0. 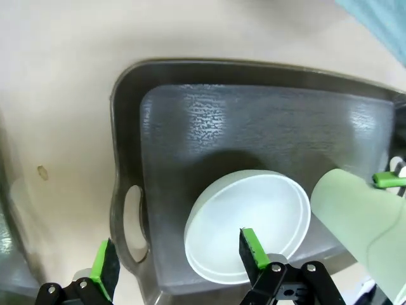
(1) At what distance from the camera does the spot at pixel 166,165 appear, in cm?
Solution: 20.3
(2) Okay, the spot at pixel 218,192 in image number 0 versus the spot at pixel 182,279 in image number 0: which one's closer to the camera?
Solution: spot at pixel 218,192 in image number 0
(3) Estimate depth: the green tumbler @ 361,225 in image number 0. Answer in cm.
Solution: 16.6
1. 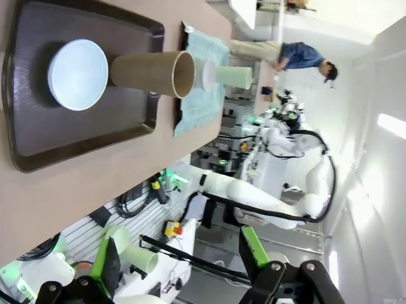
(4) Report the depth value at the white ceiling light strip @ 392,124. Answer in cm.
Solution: 241.5
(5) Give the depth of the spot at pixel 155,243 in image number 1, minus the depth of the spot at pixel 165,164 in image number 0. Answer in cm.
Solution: 61.8
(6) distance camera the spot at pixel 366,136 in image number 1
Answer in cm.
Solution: 324.6
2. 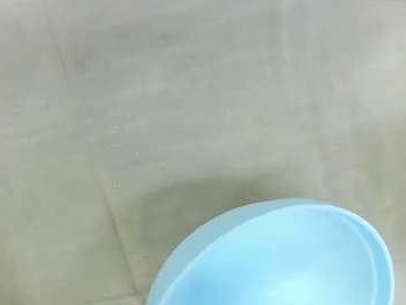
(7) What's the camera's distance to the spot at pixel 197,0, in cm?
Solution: 17.3
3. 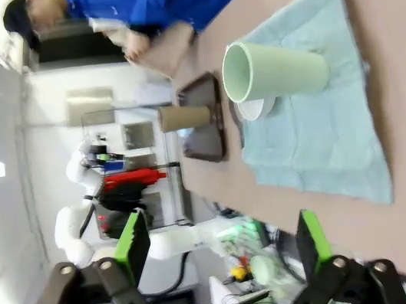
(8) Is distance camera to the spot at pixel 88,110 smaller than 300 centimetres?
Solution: no
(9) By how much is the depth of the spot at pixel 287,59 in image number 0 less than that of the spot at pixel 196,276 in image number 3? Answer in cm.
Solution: 435.9
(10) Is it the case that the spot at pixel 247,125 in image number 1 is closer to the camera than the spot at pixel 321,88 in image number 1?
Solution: yes
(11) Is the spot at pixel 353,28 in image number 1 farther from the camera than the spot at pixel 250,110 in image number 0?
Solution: yes
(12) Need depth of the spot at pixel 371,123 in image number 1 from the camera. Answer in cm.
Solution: 312.3
